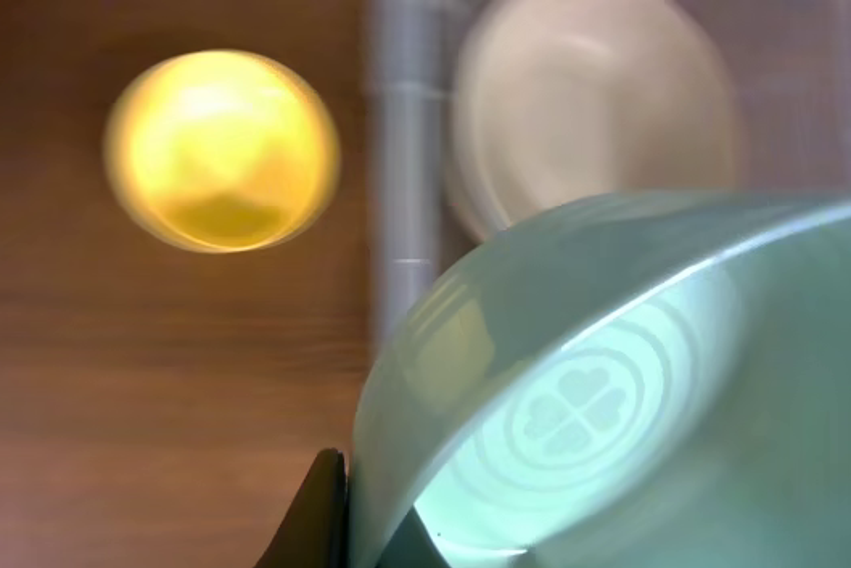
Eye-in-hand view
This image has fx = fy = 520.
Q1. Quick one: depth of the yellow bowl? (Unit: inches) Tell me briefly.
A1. Seen from the camera, the yellow bowl lies at a depth of 13.6 in.

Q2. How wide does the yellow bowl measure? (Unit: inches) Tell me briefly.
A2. Side to side, the width of the yellow bowl is about 5.9 in.

